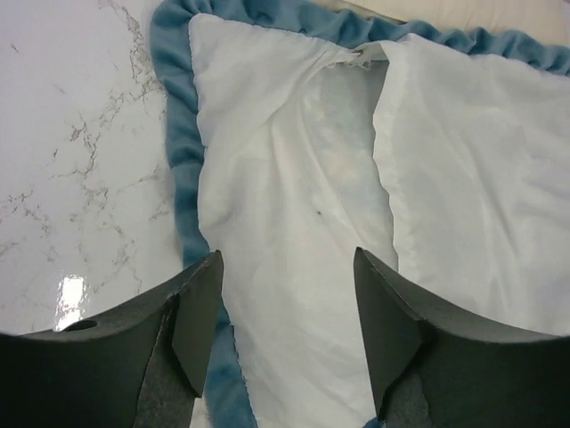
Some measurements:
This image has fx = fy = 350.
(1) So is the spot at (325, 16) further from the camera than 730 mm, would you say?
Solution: No.
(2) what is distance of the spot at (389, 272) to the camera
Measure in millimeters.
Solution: Approximately 113 mm.
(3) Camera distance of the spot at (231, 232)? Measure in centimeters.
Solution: Approximately 32.1 cm.
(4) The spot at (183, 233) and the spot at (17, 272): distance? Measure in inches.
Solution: Approximately 4.7 in.
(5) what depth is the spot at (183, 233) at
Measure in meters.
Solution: Approximately 0.300 m.
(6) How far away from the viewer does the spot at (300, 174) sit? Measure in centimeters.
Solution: Approximately 36.2 cm.
